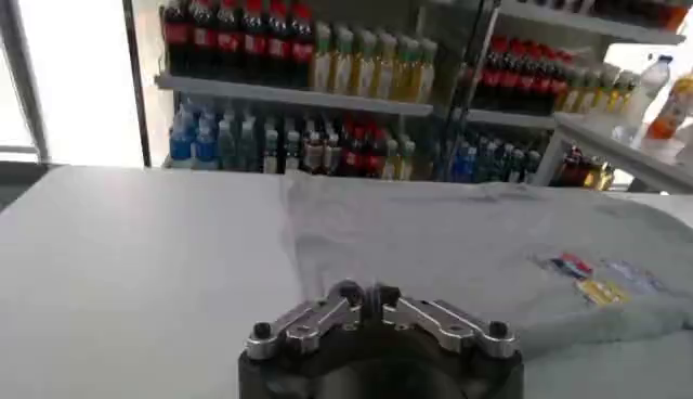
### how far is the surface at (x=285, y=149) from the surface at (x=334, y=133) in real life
0.6 feet.

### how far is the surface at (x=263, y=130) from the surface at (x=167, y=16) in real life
1.4 feet.

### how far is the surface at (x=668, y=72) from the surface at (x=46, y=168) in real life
7.9 feet.

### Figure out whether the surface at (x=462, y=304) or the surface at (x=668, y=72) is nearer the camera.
The surface at (x=462, y=304).

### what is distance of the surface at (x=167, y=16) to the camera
3.2 feet.

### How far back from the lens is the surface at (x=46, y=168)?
5.5 feet.

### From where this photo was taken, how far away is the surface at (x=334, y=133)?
4.2 feet.

